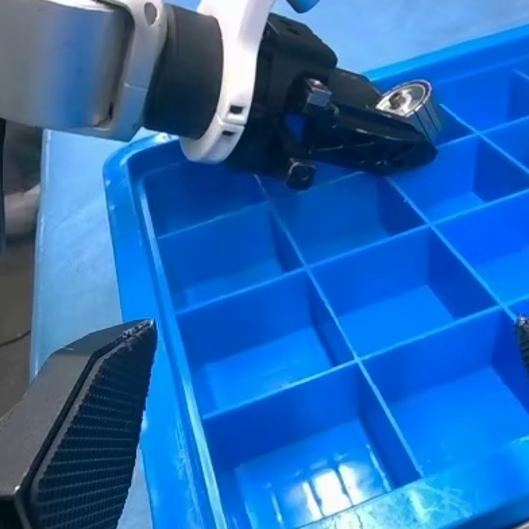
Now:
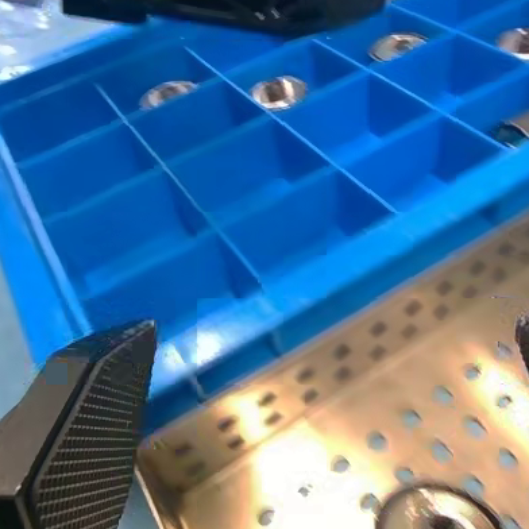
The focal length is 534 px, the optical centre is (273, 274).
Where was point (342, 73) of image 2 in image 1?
[513, 182]
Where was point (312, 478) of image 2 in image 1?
out of view
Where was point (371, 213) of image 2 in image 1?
out of view
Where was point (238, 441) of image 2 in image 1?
out of view
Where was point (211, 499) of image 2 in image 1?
out of view
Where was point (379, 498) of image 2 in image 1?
out of view
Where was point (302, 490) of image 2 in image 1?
out of view
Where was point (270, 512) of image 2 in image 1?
out of view
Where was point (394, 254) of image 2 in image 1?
out of view
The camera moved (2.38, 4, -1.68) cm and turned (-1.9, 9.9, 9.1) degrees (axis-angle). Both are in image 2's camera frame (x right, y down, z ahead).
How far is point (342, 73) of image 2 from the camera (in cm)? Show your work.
Match in image 1: (513, 182)
Lens distortion: small
Corrected for the turn = (513, 182) rotated by (1.9, -9.9, -9.1) degrees = (393, 141)
Disparity in y = 141 - 73 = 68 px
Pixels from centre = 141 - 274 = -133 px
Depth = (focal length * move down - pixels from centre * move ahead) / disparity = (534 * 4 - (-133) * (-1.68)) / 68 = (2136 - 223.44) / 68 = 1912.56 / 68 = 28.1 cm
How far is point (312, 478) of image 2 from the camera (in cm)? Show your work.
Match in image 1: out of view, so can't triangulate
Estimated depth ≈ 18.0 cm
